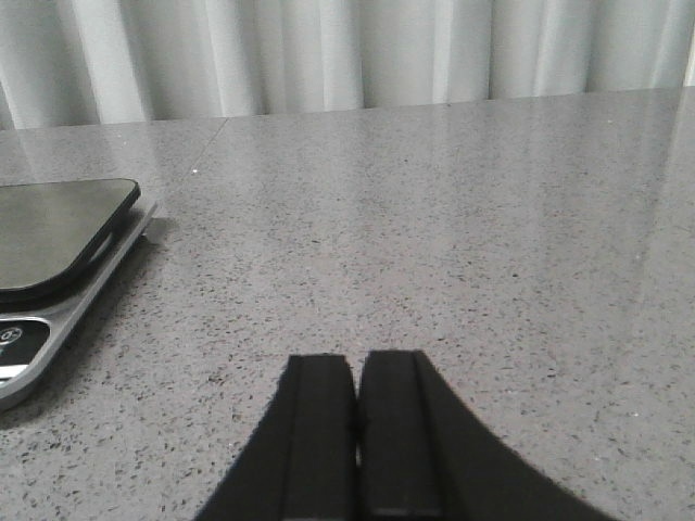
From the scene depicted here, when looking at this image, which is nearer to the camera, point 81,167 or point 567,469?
point 567,469

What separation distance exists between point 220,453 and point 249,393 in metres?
0.03

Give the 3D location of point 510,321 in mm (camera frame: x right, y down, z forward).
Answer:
(83, 37, 267)

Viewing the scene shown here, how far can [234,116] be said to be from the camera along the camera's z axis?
27.06 inches

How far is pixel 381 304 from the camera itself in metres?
0.29

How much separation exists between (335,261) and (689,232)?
0.22 meters

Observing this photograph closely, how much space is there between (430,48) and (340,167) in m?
0.28

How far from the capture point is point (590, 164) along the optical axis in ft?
1.49

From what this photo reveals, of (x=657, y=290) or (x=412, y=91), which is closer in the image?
(x=657, y=290)

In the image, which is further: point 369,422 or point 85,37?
point 85,37

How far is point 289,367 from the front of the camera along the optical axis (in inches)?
3.92

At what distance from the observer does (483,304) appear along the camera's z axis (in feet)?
0.92

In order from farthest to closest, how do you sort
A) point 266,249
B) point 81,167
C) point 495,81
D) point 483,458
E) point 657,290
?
1. point 495,81
2. point 81,167
3. point 266,249
4. point 657,290
5. point 483,458

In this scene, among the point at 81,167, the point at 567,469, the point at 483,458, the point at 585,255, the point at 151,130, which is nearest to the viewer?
the point at 483,458

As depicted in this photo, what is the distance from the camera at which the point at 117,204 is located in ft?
1.10

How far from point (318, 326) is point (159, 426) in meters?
0.09

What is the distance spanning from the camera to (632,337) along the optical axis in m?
0.25

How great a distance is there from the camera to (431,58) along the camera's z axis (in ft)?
2.23

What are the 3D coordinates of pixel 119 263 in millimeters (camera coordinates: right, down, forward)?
(-143, 10, 344)

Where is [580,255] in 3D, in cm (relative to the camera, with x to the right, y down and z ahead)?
(14.1, 0.5, 32.1)

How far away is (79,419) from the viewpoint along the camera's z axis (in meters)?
0.23

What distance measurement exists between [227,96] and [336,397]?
2.121ft

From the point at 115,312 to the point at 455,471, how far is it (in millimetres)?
267
